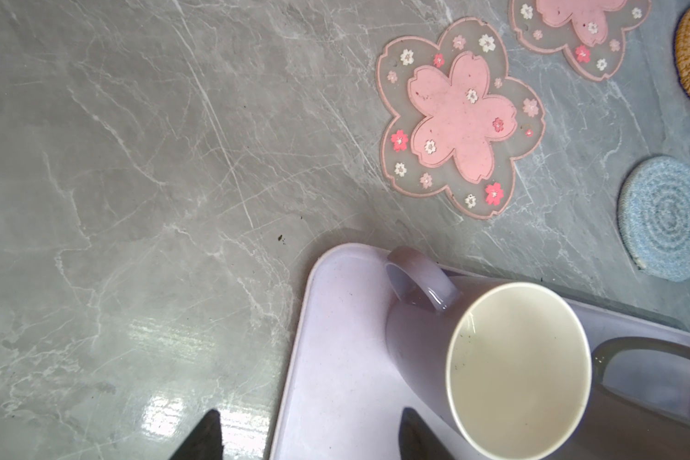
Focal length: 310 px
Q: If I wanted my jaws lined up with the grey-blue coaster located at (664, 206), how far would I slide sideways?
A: Roughly 32.7 cm to the right for the grey-blue coaster located at (664, 206).
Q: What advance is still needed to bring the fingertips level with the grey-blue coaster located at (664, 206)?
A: Around 20.5 cm forward.
